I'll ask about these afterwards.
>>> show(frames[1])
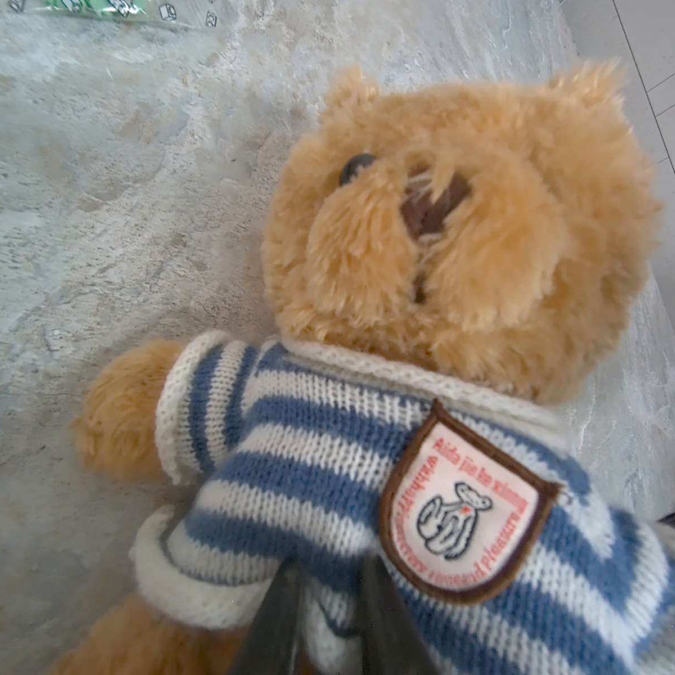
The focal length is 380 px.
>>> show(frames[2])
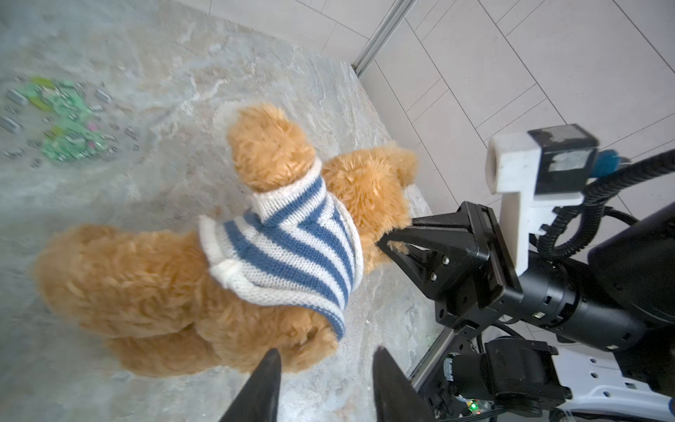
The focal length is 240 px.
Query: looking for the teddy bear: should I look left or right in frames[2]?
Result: left
